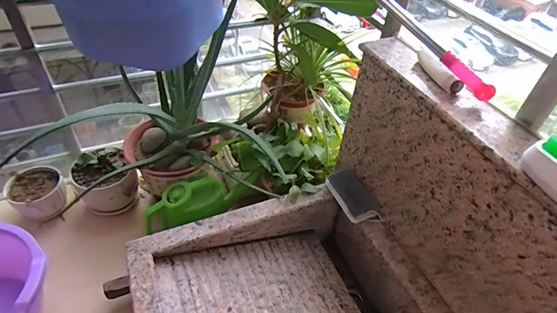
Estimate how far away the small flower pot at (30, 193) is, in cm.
102.1
